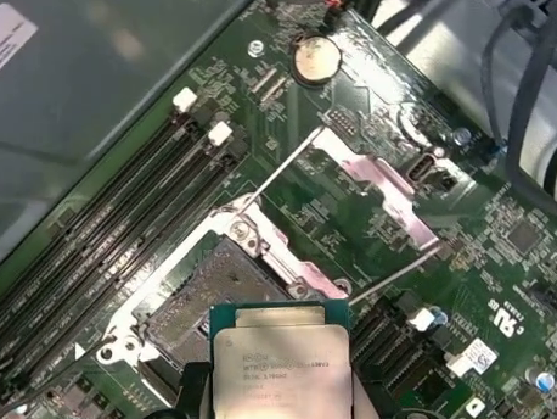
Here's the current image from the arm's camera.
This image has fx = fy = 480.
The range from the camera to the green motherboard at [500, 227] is 8.8 inches.
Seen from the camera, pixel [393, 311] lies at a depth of 8.1 inches.
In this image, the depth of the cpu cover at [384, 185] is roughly 8.6 inches.
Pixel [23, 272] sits 8.3 inches from the camera.
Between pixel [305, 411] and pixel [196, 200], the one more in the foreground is pixel [305, 411].
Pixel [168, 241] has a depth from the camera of 8.5 inches.
